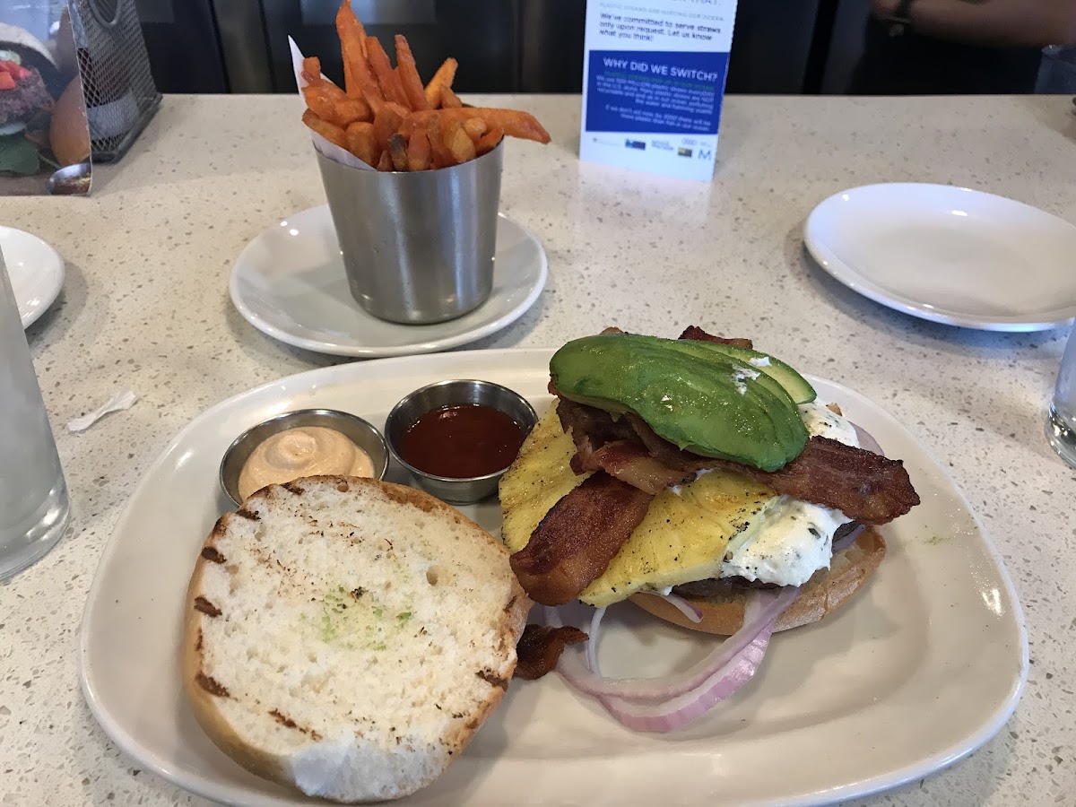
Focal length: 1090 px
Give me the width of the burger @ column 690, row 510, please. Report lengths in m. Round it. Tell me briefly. It measures about 0.11 m.
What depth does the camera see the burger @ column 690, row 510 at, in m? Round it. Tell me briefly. It's about 0.33 m away.
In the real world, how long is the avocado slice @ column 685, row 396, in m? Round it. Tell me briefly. It's about 0.08 m long.
